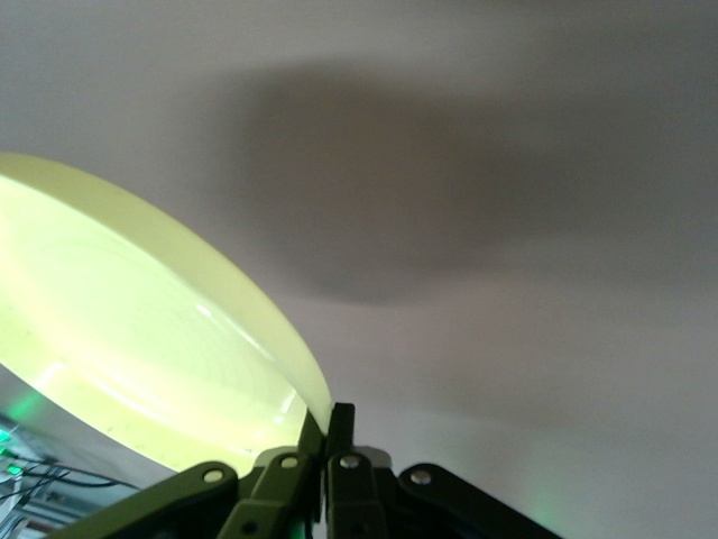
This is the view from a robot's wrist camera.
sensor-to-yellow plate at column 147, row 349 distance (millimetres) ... 199
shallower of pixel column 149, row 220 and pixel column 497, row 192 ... pixel column 149, row 220
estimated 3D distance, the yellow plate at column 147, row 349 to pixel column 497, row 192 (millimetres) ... 217
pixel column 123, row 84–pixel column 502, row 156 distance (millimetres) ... 263
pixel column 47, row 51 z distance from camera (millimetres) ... 303
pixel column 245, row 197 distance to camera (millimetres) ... 336
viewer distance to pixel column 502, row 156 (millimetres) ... 259
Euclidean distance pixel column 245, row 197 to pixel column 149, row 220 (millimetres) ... 235
